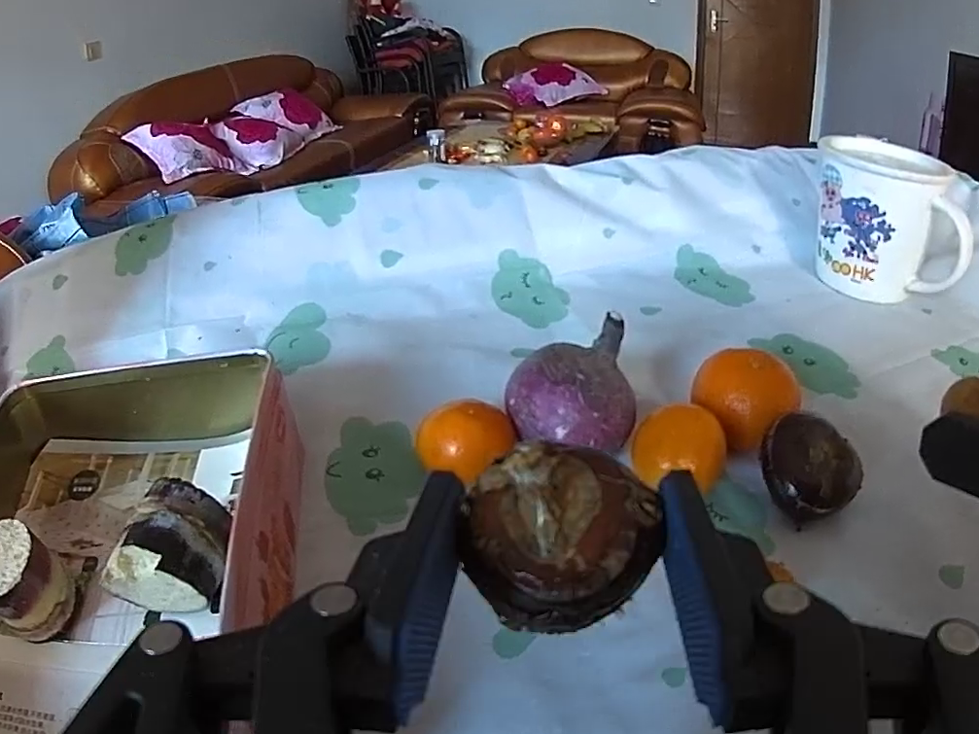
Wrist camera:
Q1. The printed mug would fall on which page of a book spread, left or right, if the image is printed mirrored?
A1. left

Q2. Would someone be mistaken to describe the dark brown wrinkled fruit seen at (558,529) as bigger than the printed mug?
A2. yes

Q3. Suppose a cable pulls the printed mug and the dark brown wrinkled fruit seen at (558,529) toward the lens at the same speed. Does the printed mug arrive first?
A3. no

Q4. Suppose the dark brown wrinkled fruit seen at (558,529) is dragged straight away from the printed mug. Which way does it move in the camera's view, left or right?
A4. left

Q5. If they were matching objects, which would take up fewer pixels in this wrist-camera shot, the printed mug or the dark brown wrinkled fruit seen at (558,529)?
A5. the printed mug

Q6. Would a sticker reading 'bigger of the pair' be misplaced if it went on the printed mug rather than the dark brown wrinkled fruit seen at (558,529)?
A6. no

